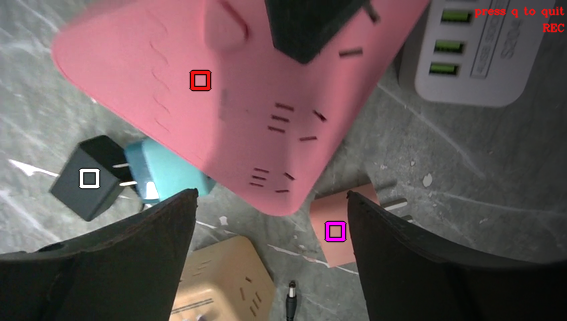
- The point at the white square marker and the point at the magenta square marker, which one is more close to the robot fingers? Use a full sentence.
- Of the point at the white square marker and the point at the magenta square marker, the fingers are closer to the point at the magenta square marker.
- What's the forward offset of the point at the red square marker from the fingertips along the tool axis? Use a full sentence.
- Along where the gripper points, the separation between its tips and the point at the red square marker is 0.009 meters.
